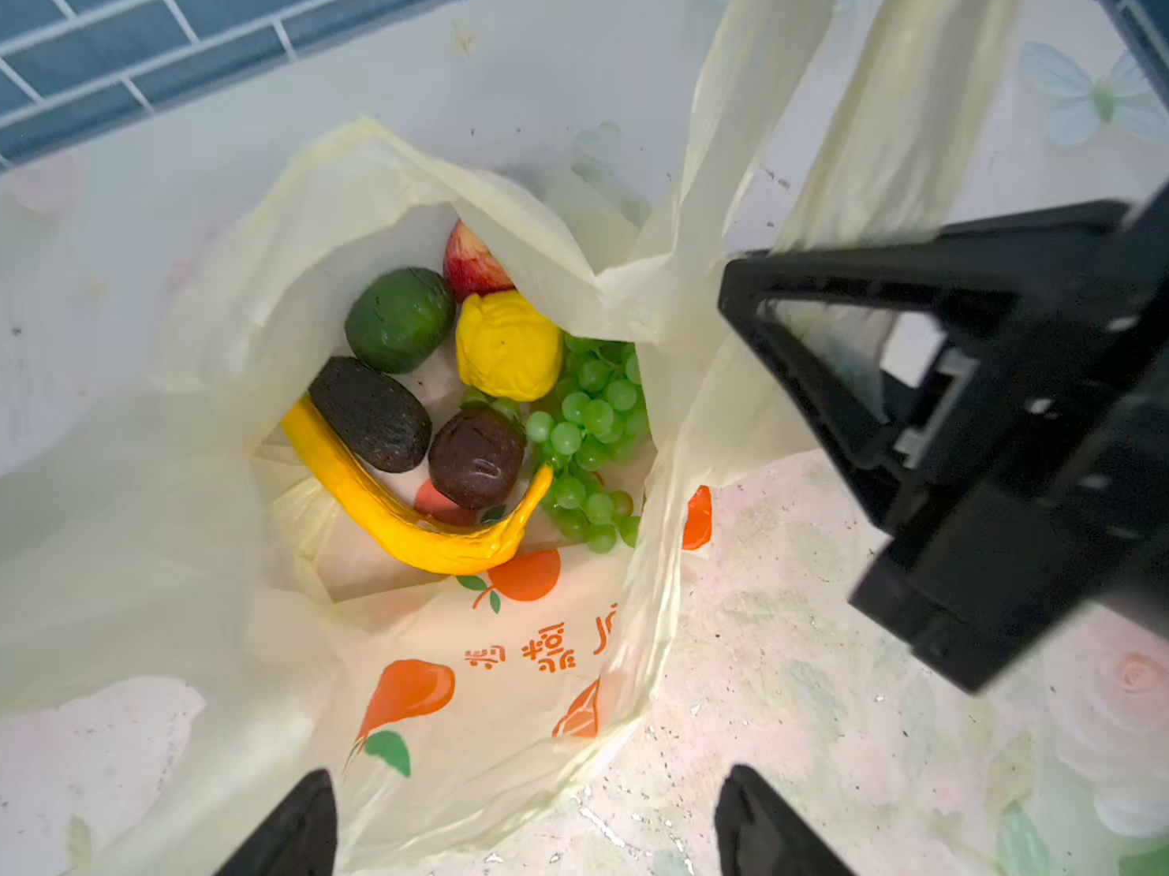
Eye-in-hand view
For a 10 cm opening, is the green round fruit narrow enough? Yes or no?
Yes
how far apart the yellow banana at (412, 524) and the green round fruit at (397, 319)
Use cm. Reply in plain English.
I get 11.7 cm.
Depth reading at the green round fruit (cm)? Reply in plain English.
The green round fruit sits about 32.5 cm away.
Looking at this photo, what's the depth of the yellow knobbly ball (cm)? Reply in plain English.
I'd estimate 30.8 cm.
